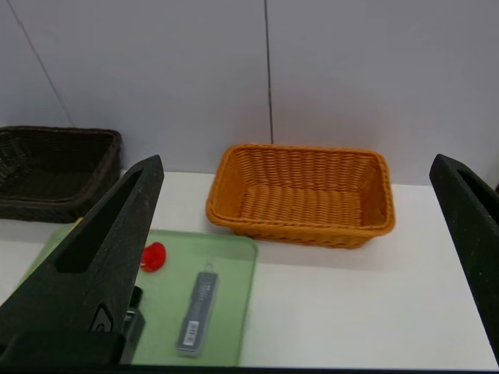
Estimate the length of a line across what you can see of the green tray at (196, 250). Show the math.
Real span ≈ 16.2 cm
Edges: (143, 296), (247, 304)
Apparent span = √((247 − 143)² + (304 − 296)²) = 104 px
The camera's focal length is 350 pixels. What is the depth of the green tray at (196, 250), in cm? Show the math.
Depth = focal length × real span / apparent span = 350 × 16.2 / 104 = 54.5 cm
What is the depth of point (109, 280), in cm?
7.8
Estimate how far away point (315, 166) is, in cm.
66.0
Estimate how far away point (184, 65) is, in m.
0.571
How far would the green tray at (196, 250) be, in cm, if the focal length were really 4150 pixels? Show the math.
Depth = focal length × real span / apparent span = 4150 × 16.2 / 104 = 646.4 cm
